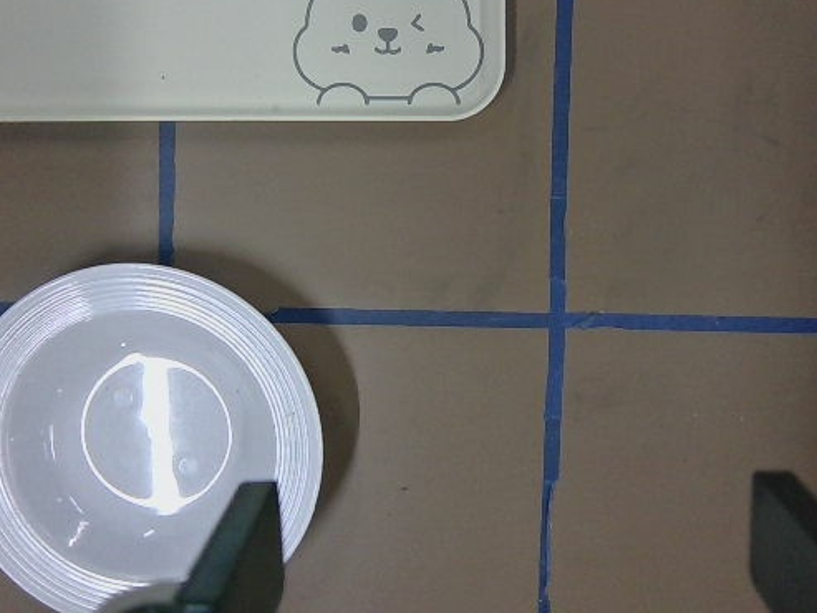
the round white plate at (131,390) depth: 478 mm
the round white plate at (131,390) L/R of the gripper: left
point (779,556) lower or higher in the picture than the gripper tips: lower
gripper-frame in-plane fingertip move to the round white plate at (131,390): left: 213 mm; down: 86 mm
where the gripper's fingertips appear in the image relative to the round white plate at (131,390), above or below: below
